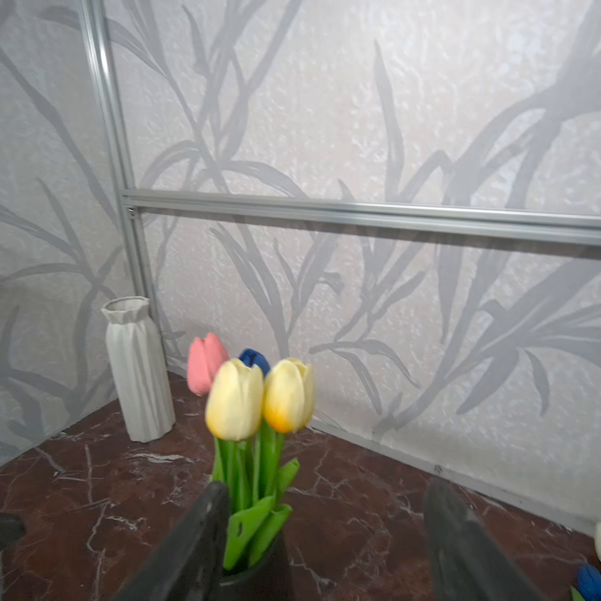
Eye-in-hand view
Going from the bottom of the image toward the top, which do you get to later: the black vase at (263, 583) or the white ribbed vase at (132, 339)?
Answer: the white ribbed vase
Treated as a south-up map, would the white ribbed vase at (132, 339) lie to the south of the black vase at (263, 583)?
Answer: yes
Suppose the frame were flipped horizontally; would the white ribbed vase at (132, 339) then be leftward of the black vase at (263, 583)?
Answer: no
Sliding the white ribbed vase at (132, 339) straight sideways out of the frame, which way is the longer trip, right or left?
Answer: right
